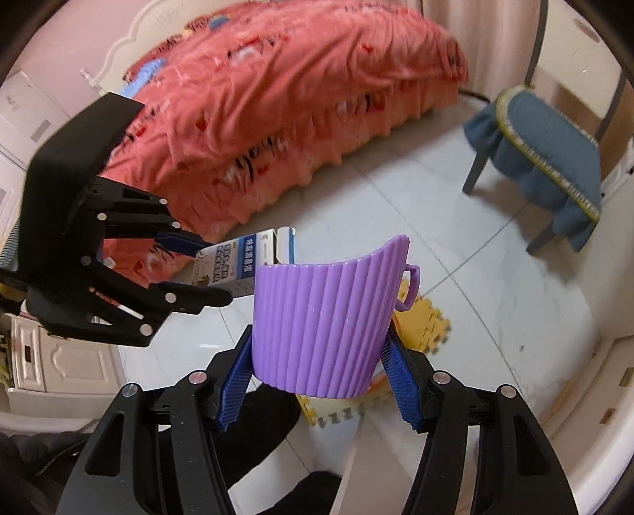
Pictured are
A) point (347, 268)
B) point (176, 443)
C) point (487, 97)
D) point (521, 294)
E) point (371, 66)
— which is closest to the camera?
point (176, 443)

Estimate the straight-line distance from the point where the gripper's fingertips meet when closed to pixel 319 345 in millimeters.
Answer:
52

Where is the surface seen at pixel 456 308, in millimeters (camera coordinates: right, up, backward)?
(461, -127, -695)

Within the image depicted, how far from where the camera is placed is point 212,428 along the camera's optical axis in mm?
59

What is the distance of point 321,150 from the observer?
80.3cm

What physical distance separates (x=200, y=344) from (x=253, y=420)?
0.575 m

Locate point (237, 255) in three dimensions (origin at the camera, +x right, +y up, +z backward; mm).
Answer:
(-52, 9, -157)

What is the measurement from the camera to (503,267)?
0.685 meters

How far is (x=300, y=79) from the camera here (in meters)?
0.521

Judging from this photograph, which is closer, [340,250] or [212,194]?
[212,194]

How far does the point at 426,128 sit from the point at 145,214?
1188mm

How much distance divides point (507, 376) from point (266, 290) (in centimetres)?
89.5

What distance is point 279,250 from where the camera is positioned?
15.1cm

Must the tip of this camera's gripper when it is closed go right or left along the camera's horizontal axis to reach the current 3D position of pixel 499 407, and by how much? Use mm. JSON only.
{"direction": "right", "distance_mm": 55}

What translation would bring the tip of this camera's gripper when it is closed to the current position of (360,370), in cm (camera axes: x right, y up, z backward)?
(1.6, -0.1, 4.6)

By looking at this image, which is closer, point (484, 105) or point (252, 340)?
point (252, 340)

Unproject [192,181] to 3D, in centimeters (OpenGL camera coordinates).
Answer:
(-36.3, 26.0, -62.7)

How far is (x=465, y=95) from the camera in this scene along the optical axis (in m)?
0.956

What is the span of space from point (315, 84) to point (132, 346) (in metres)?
0.718

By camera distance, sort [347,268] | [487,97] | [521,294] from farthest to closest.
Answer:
[487,97] → [521,294] → [347,268]

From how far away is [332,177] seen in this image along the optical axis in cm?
94.7

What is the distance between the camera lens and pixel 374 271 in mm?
82

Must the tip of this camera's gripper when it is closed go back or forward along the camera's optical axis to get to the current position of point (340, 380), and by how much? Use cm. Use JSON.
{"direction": "back", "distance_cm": 5.0}

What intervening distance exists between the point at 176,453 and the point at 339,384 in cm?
5.8

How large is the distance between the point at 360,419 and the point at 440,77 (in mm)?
1269

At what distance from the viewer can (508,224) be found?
2.360ft

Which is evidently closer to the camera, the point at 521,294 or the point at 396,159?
the point at 521,294
